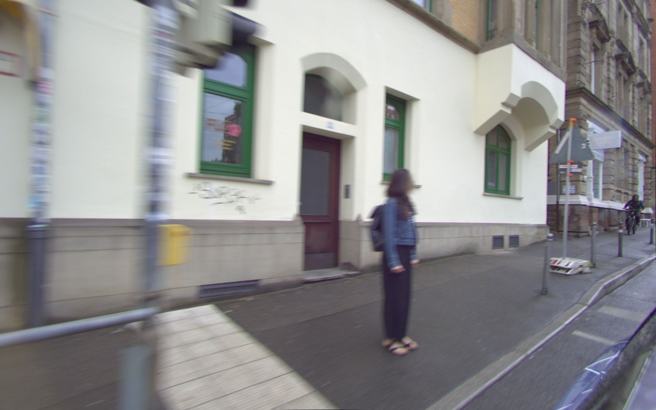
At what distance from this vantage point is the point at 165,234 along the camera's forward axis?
386cm

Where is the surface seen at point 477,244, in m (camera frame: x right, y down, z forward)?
(3.68, 1.00, 8.14)

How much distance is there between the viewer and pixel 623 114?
16.3 meters

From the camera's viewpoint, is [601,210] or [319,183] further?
[601,210]

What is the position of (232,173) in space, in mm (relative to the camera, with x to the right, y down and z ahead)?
(-1281, -370, 4782)

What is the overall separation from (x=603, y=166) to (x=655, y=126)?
35.4 feet

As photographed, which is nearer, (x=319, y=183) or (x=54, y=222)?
(x=54, y=222)

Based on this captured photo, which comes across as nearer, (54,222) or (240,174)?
(54,222)

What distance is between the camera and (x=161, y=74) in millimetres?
1650

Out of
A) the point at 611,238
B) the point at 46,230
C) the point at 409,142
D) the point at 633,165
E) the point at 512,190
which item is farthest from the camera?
the point at 633,165

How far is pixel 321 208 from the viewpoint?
709 cm

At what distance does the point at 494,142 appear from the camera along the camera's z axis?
34.8 feet

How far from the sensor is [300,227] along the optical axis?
16.5 ft

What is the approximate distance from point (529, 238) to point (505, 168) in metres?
2.12

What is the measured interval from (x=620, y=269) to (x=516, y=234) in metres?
2.93

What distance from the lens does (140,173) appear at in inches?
150

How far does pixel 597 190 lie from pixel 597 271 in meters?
12.5

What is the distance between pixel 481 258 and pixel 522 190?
3.81m

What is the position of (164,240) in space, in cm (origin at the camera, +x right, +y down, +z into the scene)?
(-181, 43, 388)

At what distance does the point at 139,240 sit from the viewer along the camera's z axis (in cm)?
370

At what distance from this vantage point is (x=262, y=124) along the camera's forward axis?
4.85m

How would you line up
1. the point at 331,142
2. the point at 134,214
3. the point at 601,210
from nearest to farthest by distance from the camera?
1. the point at 134,214
2. the point at 331,142
3. the point at 601,210

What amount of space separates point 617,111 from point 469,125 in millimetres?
12578
